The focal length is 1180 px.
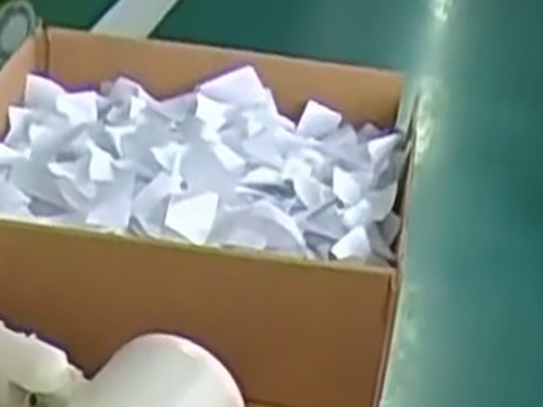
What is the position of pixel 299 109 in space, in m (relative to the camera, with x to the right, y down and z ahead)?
(0.015, -0.051, 0.646)

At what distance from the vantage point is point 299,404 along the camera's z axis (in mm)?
476

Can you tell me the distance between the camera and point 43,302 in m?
0.468

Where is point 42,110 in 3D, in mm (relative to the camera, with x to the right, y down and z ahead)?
(-115, -47, 587)

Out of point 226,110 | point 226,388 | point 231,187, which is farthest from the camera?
point 226,110

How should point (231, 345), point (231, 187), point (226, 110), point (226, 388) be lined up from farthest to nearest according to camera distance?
point (226, 110), point (231, 187), point (231, 345), point (226, 388)

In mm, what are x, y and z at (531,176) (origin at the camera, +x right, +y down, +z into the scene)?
(144, -15, 671)

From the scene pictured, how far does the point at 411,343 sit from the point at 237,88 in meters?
0.172

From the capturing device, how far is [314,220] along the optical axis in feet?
1.673

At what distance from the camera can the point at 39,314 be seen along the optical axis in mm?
471

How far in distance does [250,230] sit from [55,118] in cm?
14.2

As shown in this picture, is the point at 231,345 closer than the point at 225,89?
Yes

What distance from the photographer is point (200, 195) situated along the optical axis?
49.1 cm

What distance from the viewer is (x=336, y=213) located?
51.0cm

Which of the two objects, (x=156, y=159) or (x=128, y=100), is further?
(x=128, y=100)

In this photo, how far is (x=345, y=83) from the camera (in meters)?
0.626

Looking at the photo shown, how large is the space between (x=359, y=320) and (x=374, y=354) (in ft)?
0.061

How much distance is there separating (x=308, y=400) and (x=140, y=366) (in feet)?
0.274

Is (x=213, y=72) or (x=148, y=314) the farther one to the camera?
(x=213, y=72)

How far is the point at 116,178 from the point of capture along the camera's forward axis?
0.513 m

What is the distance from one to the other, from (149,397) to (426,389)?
13.0 centimetres

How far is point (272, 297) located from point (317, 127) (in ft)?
0.650

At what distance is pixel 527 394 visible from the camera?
1.637ft
